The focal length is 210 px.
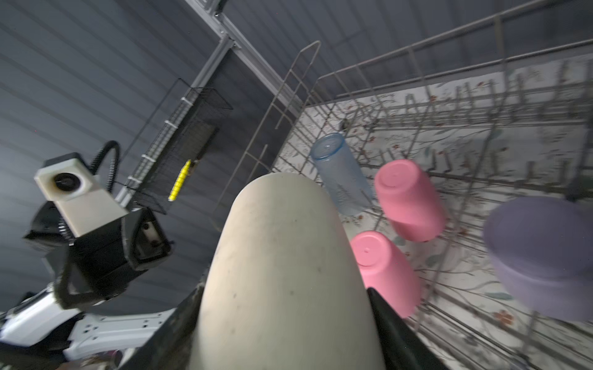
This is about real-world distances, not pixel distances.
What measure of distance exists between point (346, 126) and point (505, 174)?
34.9cm

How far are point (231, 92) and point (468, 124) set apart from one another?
0.714 metres

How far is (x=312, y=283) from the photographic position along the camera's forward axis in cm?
7.1

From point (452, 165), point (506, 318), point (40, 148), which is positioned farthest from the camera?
point (40, 148)

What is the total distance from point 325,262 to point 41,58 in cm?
83.6

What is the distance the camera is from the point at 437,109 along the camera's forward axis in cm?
43.8

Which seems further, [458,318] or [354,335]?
[458,318]

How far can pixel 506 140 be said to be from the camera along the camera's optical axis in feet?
1.077

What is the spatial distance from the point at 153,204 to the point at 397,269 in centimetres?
67.7

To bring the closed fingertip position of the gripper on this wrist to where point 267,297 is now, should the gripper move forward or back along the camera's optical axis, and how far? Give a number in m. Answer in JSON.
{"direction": "back", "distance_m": 0.027}

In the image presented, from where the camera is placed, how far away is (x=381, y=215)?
0.417 metres

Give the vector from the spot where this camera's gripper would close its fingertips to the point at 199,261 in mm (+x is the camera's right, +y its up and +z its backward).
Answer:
(-336, -249, -723)

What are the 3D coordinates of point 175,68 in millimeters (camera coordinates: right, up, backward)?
(-359, 343, -682)

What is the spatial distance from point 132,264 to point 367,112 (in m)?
0.605

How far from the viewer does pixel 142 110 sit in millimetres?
650

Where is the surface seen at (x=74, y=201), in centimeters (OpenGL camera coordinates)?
(-22.7, -2.2, -22.3)

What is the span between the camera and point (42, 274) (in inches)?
22.89

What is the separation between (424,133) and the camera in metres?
0.435

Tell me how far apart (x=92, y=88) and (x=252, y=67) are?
0.504m

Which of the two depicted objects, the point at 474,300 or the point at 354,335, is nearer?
the point at 354,335

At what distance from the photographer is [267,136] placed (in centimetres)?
90.3

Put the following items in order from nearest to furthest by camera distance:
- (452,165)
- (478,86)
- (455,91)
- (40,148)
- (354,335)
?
(354,335) < (452,165) < (478,86) < (455,91) < (40,148)

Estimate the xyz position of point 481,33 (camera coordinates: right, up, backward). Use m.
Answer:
(0.372, 0.261, -0.393)

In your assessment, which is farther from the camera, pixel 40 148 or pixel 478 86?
pixel 40 148

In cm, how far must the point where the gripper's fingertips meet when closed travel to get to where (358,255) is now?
19.9

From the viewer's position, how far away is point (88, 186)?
8.97 inches

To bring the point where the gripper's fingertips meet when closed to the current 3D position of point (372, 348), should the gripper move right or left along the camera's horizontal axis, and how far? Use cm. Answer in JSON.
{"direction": "right", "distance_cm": 3.0}
